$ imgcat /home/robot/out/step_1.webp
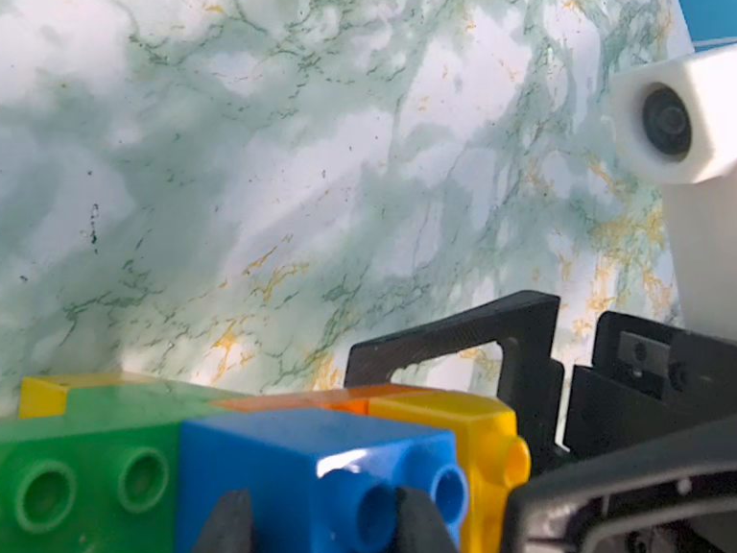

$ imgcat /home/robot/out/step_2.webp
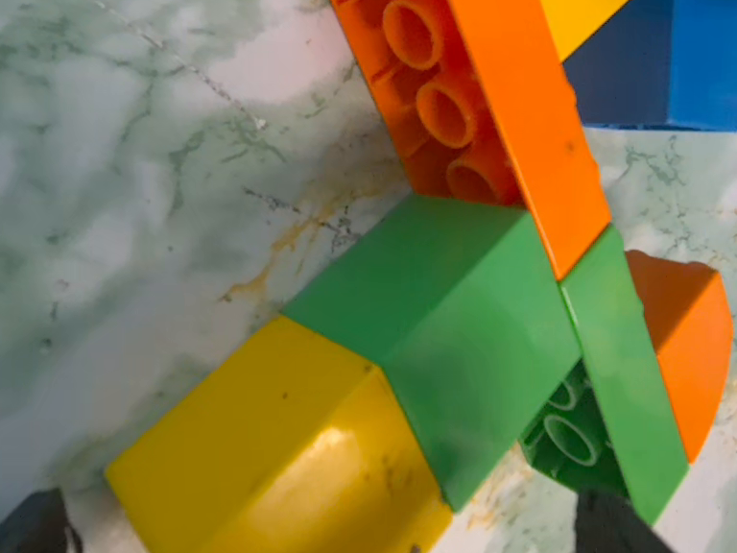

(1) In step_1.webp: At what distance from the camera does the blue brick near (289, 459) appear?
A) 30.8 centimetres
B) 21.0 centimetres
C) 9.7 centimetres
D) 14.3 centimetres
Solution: C
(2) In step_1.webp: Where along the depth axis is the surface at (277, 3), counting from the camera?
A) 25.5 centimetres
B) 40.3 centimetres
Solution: A
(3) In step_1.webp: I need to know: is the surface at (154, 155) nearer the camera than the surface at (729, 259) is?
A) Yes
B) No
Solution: B
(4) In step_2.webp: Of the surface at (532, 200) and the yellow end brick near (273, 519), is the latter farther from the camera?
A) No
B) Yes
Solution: A
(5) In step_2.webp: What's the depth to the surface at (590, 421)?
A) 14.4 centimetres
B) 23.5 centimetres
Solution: A
